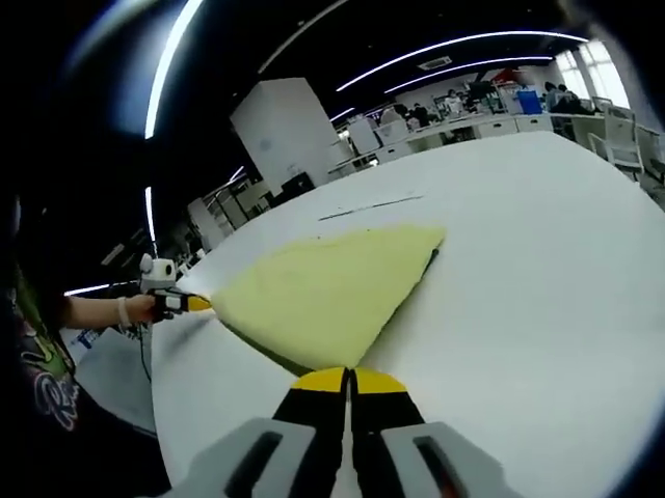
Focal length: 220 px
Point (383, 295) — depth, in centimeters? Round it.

That's 18 centimeters.

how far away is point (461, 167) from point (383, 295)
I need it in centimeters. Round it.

Best guess: 43 centimeters.

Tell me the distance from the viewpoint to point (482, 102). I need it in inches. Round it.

Depth: 132 inches.

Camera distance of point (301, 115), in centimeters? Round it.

Looks like 258 centimeters.

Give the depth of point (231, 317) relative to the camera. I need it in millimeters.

About 286 millimeters from the camera.

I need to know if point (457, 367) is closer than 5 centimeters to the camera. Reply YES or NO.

NO

